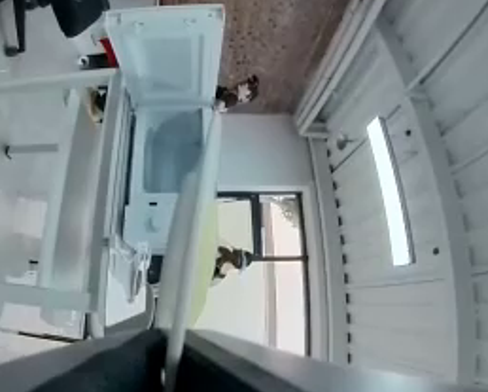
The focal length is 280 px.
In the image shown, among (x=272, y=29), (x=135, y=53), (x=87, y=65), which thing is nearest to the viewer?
(x=135, y=53)

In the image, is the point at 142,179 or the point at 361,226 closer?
the point at 142,179

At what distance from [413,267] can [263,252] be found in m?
1.768

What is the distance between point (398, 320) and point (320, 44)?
2.766 meters

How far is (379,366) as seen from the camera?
8.439 ft

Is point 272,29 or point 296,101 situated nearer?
point 272,29

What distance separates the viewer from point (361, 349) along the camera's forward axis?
2.882 m

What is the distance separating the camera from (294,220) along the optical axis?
3.855m

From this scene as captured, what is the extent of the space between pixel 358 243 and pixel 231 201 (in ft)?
5.306

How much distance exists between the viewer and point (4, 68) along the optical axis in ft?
3.186

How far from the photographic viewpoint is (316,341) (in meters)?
3.315

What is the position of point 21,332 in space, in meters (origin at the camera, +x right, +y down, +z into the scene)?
(-1.113, 0.742, 1.100)

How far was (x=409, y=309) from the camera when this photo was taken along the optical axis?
91.37 inches

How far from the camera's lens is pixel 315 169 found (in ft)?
12.391

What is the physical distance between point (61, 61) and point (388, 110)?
278.0 cm

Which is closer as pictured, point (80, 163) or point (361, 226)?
point (80, 163)

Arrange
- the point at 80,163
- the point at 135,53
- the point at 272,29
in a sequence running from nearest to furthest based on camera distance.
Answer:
1. the point at 135,53
2. the point at 80,163
3. the point at 272,29

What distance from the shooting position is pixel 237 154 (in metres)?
3.742

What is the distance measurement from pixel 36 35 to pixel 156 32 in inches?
55.01

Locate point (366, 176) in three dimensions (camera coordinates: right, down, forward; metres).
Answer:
(1.303, -0.196, 3.078)

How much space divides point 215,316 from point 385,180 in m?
2.357

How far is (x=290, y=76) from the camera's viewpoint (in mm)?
3324

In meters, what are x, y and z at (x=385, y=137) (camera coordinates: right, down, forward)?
(1.073, -0.430, 2.142)
